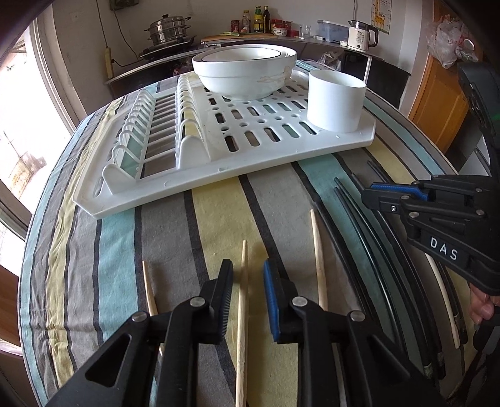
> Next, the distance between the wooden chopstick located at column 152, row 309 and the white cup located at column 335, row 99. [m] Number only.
0.246
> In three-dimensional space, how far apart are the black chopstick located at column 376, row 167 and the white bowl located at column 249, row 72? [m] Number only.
0.184
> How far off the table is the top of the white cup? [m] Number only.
0.071
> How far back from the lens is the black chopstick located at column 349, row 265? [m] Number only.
0.123
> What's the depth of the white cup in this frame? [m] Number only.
0.156
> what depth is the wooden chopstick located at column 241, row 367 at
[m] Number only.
0.091
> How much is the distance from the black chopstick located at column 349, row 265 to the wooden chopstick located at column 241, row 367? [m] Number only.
0.102
